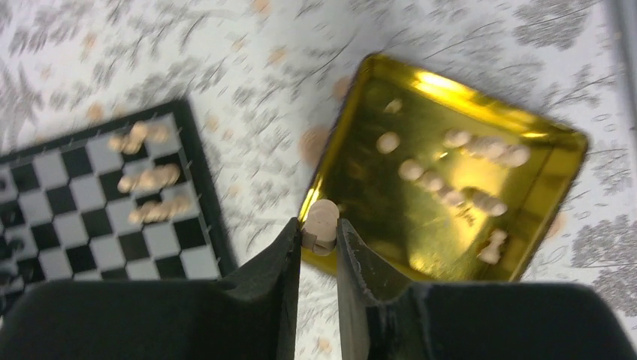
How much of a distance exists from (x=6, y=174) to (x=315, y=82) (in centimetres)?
33.2

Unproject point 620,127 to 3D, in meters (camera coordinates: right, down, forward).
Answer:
(0.241, -0.046, 0.259)

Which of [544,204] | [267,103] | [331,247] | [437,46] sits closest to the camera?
[331,247]

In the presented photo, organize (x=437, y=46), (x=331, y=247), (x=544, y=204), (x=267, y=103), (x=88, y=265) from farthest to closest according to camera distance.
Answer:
(x=88, y=265), (x=267, y=103), (x=437, y=46), (x=544, y=204), (x=331, y=247)

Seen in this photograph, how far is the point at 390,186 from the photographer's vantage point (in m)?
0.29

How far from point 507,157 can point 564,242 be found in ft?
0.38

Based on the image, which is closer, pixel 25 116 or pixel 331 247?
pixel 331 247

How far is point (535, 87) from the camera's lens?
264mm

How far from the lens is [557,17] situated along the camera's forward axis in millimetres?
255

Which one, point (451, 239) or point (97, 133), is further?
point (97, 133)

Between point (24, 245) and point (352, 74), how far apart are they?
38.1 cm

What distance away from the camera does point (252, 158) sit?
30.8 centimetres

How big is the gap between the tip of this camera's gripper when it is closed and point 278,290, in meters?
0.08

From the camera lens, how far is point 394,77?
0.892 ft

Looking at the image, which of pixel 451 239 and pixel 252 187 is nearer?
pixel 451 239

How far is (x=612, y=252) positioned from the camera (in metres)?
0.27

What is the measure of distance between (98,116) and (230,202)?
0.16 m

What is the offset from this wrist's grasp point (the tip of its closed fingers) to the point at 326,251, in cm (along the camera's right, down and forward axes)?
(0.3, 1.3, 0.0)

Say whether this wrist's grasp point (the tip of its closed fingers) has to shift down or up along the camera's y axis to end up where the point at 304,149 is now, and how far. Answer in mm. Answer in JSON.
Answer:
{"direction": "up", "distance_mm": 50}

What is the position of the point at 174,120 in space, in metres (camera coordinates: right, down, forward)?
(-0.135, -0.058, 0.297)

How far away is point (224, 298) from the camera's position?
0.123 ft

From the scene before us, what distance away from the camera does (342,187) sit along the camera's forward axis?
297 millimetres

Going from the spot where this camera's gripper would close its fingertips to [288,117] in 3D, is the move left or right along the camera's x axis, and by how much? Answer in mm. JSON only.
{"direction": "left", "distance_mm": 30}

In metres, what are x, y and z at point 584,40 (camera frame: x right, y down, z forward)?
(0.208, -0.114, 0.255)

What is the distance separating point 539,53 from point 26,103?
49.0 cm

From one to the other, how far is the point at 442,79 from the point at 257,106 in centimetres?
16.1

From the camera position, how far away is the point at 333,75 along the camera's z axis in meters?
0.29
